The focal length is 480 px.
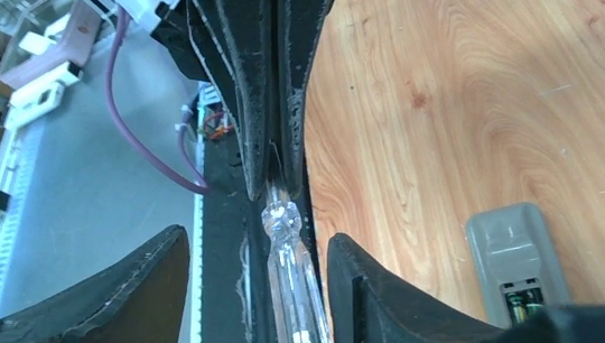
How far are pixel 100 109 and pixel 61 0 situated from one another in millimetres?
357

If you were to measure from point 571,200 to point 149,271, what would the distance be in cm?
31.3

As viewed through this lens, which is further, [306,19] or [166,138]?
[166,138]

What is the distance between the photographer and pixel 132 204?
563 mm

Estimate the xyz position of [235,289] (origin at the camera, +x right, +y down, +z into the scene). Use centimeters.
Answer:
(-6.1, 10.7, 42.9)

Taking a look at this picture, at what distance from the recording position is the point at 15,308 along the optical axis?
586 mm

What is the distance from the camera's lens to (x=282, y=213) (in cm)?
15.9

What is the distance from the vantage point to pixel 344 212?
0.415m

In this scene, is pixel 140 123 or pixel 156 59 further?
pixel 156 59

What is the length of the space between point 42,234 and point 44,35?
1.428 ft

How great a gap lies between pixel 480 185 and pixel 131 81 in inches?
20.96

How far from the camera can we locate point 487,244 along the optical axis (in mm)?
322

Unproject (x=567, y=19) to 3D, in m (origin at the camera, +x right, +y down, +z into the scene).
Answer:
(0.212, -0.122, 0.398)

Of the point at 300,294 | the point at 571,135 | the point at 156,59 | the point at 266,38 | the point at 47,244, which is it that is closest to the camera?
the point at 300,294

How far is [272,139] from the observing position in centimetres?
16.4

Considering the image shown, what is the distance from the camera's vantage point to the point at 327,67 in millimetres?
510

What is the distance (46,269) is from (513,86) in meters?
0.566

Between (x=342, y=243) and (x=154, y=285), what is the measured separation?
5.0 centimetres

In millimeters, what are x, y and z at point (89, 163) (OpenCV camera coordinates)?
(-299, -12, 656)

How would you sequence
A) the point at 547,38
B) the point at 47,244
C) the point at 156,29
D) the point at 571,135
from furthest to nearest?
the point at 47,244 > the point at 156,29 > the point at 547,38 > the point at 571,135

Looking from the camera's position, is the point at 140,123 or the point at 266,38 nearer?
the point at 266,38

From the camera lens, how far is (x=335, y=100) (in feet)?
1.585

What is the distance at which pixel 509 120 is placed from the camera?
1.250 feet
